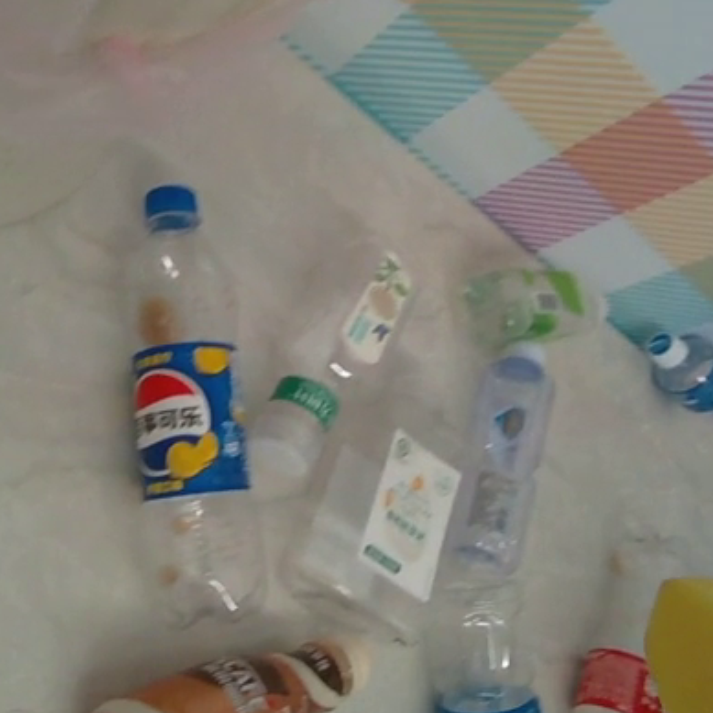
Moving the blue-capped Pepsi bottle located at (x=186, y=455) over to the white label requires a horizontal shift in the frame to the right.
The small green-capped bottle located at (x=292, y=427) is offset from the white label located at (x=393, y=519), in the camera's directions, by 0.060 metres to the left, 0.056 metres up and 0.016 metres back.
